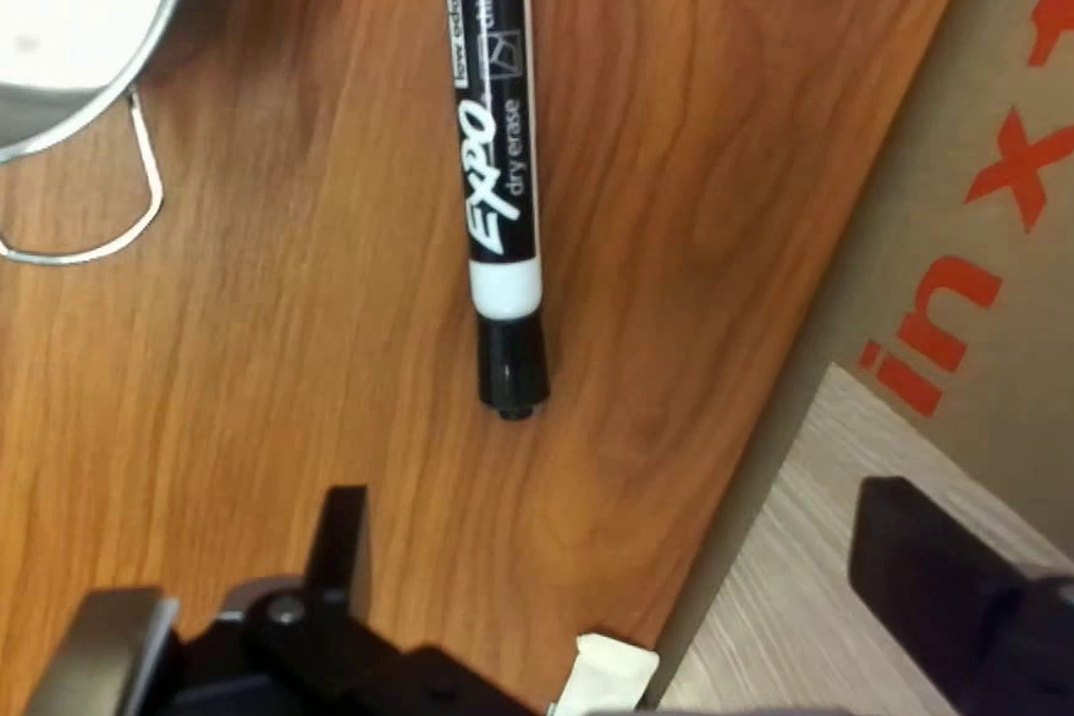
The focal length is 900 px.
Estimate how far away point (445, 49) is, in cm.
19.5
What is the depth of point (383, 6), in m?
0.192
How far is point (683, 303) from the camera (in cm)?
22.0
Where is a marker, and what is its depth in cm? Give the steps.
Pixel: (501, 191)
Edge pixels: (466, 196), (537, 193)
Size in the image = √((537 − 466)² + (196 − 193)²) = 71 px
Real size ≈ 1.6 cm
Depth = focal length × real size ÷ size in the image = 900 × 1.6 ÷ 71 = 20.3 cm
